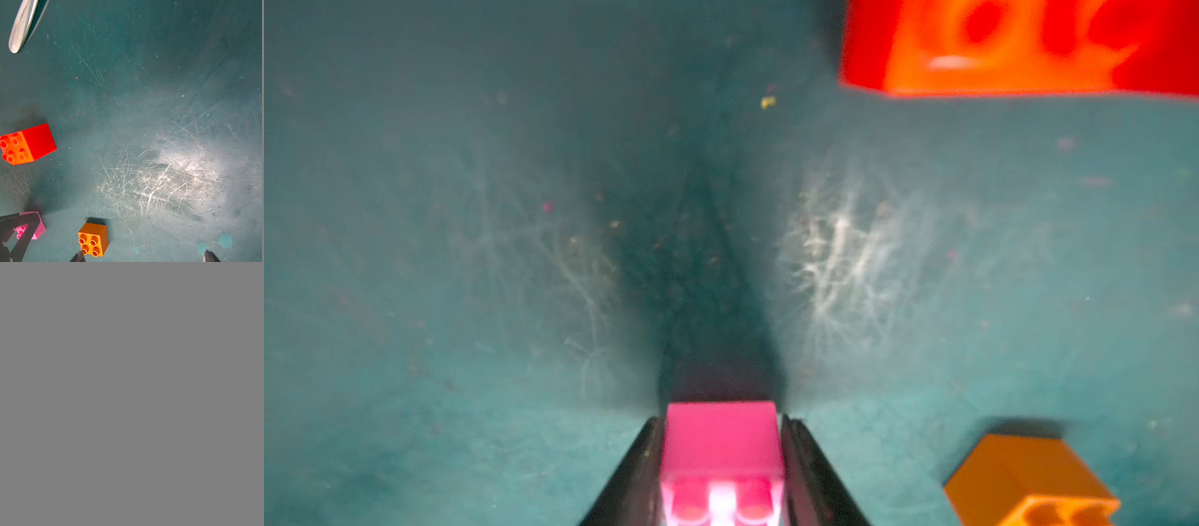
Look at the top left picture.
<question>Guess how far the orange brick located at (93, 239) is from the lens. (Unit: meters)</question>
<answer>approximately 0.239 meters</answer>
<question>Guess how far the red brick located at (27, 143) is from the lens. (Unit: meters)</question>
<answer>approximately 0.207 meters</answer>
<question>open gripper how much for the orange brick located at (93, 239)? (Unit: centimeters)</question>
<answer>approximately 3.9 centimeters</answer>
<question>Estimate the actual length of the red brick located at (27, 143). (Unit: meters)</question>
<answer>approximately 0.059 meters</answer>
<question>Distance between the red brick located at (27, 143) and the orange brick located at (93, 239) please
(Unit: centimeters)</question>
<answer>approximately 13.3 centimeters</answer>
